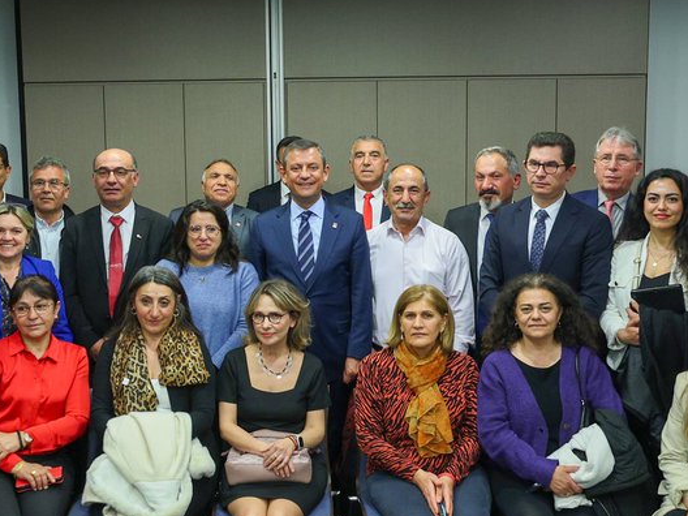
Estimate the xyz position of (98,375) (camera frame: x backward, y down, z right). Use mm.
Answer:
(-3822, 460, -960)

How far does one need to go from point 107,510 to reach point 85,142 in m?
4.24

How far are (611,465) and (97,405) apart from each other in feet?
6.30

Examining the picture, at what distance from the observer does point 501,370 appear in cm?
378

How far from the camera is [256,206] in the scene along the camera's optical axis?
6.14 m

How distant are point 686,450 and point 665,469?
98 mm

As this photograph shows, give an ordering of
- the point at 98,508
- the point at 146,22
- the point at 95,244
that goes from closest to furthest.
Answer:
the point at 98,508
the point at 95,244
the point at 146,22

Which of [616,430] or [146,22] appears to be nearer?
[616,430]

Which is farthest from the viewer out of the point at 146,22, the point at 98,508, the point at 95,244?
the point at 146,22

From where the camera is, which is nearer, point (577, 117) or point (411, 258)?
point (411, 258)

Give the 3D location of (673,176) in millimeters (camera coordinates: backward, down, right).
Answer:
(-4047, -310, 1269)

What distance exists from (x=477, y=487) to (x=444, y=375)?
0.43 meters

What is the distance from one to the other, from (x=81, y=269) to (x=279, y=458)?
143cm

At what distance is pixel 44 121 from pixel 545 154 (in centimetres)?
416

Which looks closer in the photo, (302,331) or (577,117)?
(302,331)

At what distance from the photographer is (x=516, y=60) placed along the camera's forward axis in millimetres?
7457

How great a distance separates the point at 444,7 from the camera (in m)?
7.42

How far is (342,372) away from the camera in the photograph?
4.48 meters

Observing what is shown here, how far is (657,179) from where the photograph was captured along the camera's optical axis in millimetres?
4037

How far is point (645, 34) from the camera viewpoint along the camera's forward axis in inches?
296

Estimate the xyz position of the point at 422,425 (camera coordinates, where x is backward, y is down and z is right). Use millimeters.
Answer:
(-3755, 628, 291)

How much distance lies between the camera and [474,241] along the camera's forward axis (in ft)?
16.1

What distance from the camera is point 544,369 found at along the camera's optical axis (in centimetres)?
382
